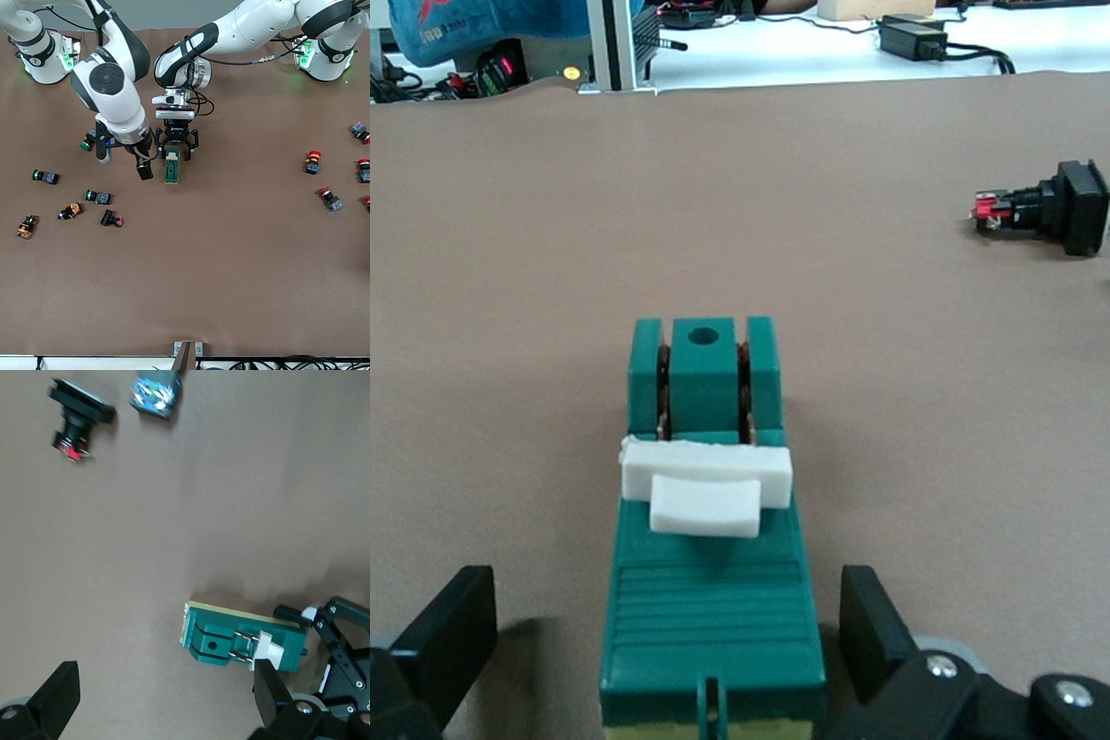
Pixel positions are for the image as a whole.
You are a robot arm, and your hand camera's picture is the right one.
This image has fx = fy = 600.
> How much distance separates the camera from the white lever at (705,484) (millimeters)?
126 mm.
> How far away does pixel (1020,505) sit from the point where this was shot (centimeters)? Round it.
18 cm.
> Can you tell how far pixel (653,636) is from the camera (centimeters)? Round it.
11 cm.
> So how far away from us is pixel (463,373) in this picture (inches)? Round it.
9 in.
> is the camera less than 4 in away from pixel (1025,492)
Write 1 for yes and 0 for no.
0
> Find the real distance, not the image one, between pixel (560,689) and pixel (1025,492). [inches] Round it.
6 in.
